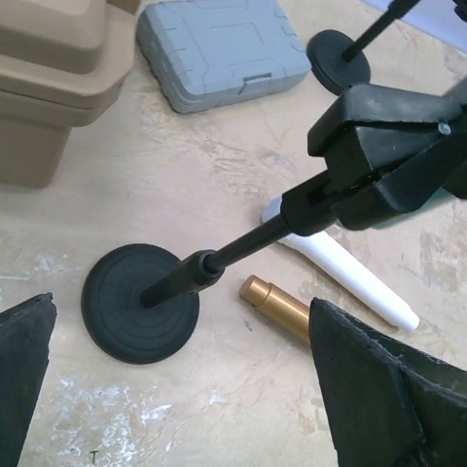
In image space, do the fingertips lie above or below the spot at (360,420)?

Above.

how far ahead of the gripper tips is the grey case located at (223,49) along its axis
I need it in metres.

0.384 meters.

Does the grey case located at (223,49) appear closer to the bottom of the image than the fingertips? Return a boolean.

False.

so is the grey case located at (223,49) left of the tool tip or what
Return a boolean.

False

